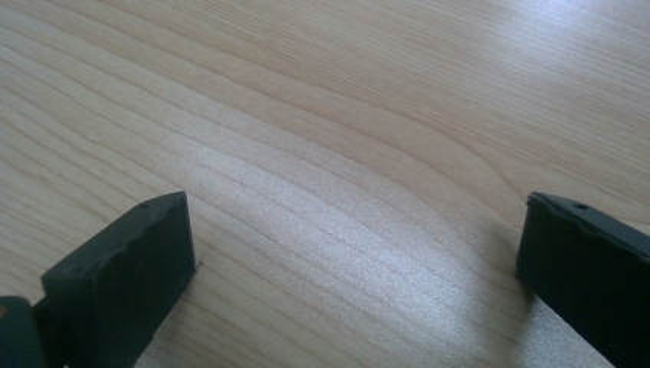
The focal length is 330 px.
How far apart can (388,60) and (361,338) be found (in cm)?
9.9

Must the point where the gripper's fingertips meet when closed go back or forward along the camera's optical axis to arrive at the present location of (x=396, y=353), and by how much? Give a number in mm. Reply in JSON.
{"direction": "back", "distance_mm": 26}

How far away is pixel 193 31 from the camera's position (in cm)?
13.7

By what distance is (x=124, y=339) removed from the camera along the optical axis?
60mm

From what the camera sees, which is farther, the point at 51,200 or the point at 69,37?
the point at 69,37

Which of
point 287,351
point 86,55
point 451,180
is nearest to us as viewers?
point 287,351

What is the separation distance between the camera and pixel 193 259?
0.09 meters

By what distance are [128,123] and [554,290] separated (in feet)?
0.45

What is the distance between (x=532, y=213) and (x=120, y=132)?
0.422 ft

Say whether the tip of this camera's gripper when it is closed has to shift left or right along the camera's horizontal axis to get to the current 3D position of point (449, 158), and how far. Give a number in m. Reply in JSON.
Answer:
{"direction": "right", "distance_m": 0.033}

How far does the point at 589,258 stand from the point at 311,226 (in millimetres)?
67

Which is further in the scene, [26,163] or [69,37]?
[69,37]

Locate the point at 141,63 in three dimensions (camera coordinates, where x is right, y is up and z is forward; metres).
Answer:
(-0.072, 0.047, 0.130)

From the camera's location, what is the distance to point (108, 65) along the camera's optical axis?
5.10 inches

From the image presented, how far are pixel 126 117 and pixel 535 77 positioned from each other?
0.15m

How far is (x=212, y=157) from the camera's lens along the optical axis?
112 millimetres

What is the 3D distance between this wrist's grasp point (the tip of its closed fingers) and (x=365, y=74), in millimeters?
51

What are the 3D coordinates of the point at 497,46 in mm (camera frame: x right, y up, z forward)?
(69, 55, 133)

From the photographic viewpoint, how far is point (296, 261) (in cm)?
9.7

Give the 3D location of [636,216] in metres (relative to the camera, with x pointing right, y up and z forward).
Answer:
(0.096, -0.010, 0.102)

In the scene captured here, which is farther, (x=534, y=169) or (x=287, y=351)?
(x=534, y=169)

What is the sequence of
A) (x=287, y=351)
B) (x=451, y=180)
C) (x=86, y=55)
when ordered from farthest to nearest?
(x=86, y=55) > (x=451, y=180) > (x=287, y=351)

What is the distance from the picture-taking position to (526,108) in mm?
120

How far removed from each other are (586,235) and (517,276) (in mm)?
34

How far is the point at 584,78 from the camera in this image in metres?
0.12

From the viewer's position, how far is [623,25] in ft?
0.45

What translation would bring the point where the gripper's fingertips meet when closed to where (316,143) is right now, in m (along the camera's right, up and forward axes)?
(-0.012, 0.020, 0.001)
